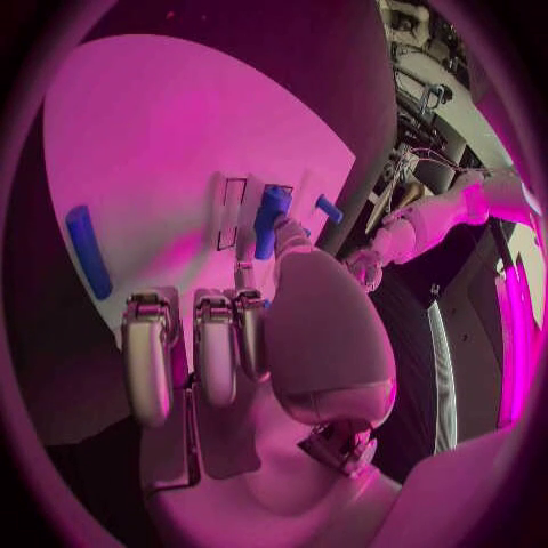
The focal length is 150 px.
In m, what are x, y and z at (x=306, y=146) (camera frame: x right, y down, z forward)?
(0.041, -0.115, 0.150)

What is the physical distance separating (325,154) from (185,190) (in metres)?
0.186

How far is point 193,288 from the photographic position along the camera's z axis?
15.4 centimetres

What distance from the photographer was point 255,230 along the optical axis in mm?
150

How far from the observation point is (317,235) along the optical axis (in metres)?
0.337

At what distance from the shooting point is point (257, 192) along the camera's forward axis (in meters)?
0.126

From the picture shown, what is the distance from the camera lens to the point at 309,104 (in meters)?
0.117

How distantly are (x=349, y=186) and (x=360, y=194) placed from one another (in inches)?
6.38

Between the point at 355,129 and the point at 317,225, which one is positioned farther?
the point at 317,225

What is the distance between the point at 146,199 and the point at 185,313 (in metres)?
0.120

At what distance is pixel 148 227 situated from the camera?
0.281 feet

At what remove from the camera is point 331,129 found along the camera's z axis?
16.0 cm

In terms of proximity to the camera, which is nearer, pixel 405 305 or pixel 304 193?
pixel 304 193

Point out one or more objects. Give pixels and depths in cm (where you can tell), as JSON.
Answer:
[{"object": "blue bar", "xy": [86, 252]}, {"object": "block", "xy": [271, 218], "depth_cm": 13.7}]

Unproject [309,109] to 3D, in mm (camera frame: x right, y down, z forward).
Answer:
(40, -135, 120)

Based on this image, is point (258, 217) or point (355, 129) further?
point (355, 129)

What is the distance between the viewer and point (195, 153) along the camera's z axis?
3.27 inches

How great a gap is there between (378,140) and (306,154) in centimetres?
33.4
